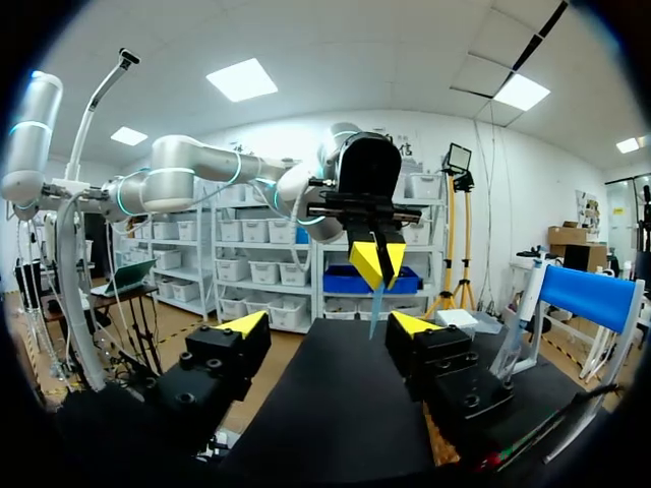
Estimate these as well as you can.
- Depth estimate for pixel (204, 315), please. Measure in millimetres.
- 2138 mm.
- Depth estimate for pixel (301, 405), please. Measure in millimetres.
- 315 mm.
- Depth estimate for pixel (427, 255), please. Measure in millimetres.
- 2258 mm.
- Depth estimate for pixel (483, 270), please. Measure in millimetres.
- 2120 mm.
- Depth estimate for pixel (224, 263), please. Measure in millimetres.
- 2058 mm.
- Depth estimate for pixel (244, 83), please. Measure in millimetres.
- 1666 mm.
